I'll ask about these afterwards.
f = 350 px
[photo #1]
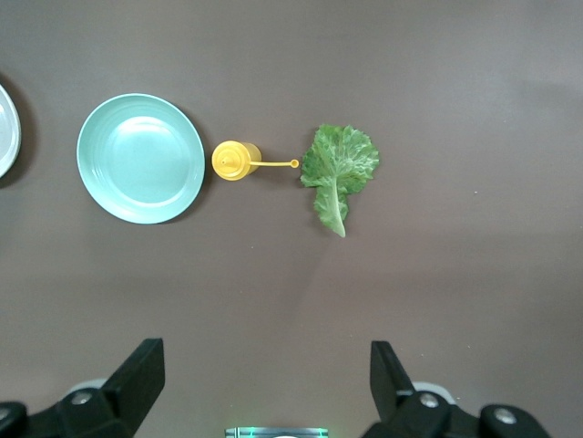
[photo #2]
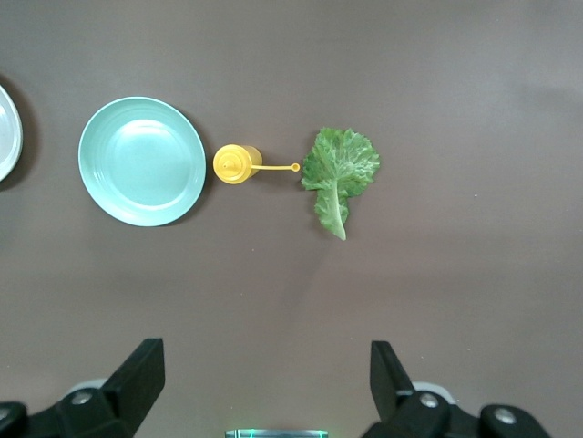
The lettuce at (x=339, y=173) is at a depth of 55.0 centimeters.
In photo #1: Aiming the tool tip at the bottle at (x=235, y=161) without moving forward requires 5.6 centimeters to the left and 9.9 centimeters up.
